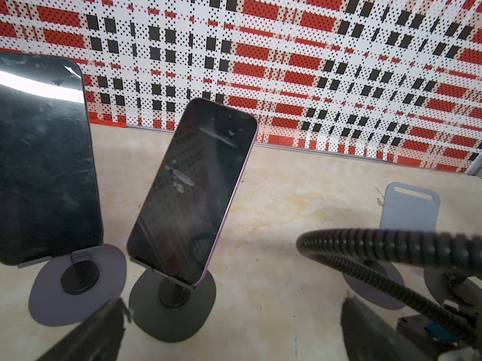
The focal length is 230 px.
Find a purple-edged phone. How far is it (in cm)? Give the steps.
Location: (177, 229)
Opposite edges: (155, 177), (229, 204)
Span in pixels = √((229 - 155)² + (204 - 177)²) = 79 px
Real span ≈ 6.9 cm
Depth = focal length · real span / span in pixels = 230 · 6.9 / 79 = 20.1 cm
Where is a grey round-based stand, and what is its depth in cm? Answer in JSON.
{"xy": [82, 278], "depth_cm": 23.1}
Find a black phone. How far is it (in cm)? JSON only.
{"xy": [23, 91], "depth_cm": 16.9}
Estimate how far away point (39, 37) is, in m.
0.43
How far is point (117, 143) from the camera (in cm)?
43.3
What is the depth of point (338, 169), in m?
0.50
